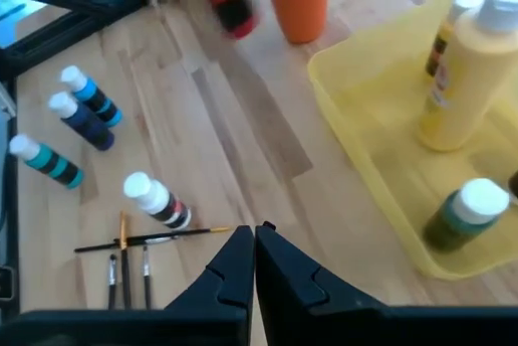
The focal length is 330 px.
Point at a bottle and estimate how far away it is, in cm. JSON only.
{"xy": [495, 28], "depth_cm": 21.6}
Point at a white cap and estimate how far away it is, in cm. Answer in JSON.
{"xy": [482, 200], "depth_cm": 21.6}
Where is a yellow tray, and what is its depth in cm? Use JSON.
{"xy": [370, 81], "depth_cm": 39.6}
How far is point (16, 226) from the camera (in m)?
0.466
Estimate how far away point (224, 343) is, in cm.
3.5
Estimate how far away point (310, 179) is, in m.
0.366
